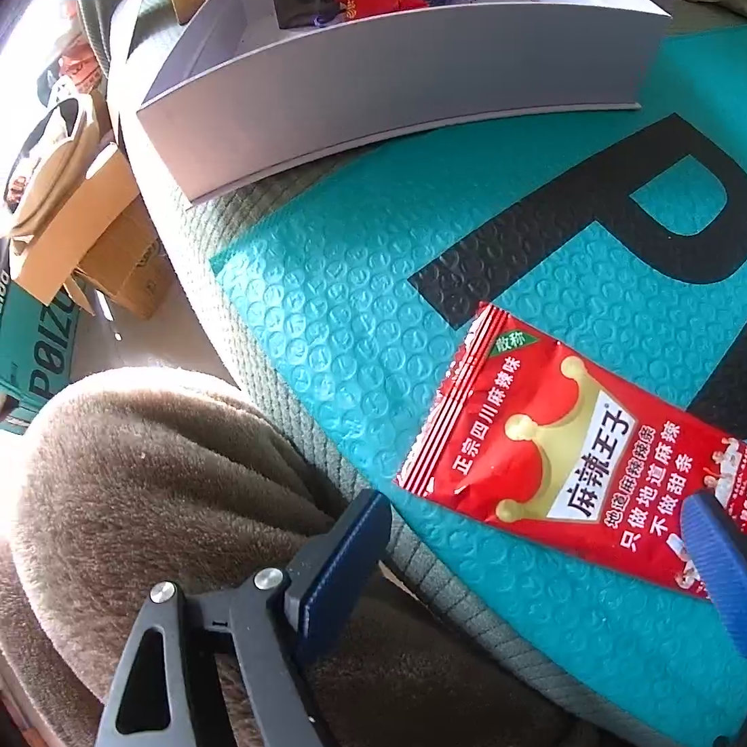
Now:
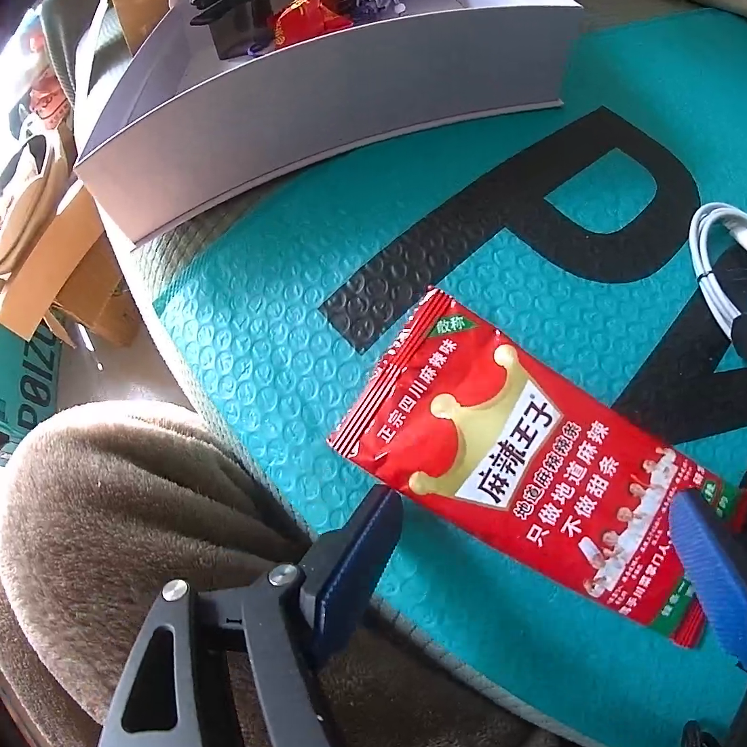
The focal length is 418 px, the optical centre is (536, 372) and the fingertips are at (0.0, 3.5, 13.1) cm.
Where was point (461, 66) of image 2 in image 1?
[550, 59]
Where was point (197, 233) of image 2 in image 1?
[263, 196]
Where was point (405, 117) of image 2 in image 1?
[490, 103]
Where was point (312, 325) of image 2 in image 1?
[400, 295]
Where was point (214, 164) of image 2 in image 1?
[281, 128]
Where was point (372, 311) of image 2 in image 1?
[468, 288]
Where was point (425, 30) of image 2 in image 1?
[507, 18]
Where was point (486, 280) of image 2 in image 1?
[580, 270]
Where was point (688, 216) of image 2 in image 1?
out of view
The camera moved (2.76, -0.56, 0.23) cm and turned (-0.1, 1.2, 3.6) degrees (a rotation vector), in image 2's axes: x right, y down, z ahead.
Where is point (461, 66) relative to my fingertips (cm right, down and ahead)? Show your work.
In image 1: (550, 59)
Lens distortion: too large to triangulate
Estimated depth ≈ 13.7 cm
Right of the camera ≈ -3.1 cm
Down from the camera ≈ -12.7 cm
From the fingertips = (right, down, depth) − fingertips = (-3.1, -12.7, 13.7) − (0.0, 3.5, 13.1) = (-3.1, -16.2, 0.6) cm
Is that point where the fingertips would close? no
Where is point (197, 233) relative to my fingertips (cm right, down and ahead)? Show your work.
In image 1: (263, 196)
Lens distortion: too large to triangulate
Estimated depth ≈ 12.8 cm
Right of the camera ≈ -14.6 cm
Down from the camera ≈ -6.0 cm
From the fingertips = (right, down, depth) − fingertips = (-14.6, -6.0, 12.8) − (0.0, 3.5, 13.1) = (-14.6, -9.5, -0.3) cm
Is that point where the fingertips would close? no
